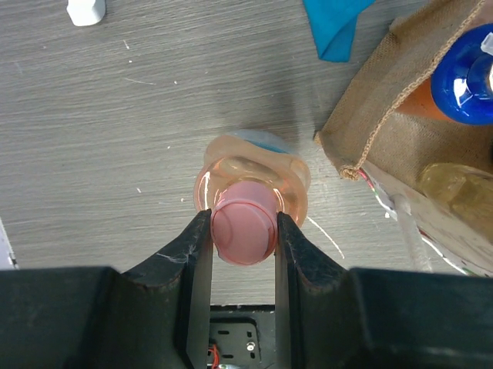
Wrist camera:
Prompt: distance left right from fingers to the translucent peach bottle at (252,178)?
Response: right by 5 millimeters

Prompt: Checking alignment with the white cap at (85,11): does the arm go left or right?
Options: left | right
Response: left

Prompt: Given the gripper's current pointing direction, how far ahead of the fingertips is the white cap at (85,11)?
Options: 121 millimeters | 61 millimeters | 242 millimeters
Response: 242 millimeters

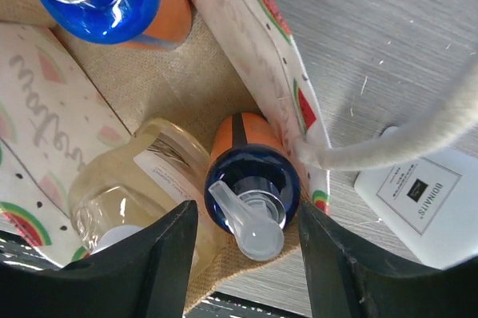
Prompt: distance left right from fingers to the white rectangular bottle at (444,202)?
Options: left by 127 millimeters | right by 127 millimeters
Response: right by 127 millimeters

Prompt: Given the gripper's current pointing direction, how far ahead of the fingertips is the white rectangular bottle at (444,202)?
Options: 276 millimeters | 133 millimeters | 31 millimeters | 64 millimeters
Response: 31 millimeters

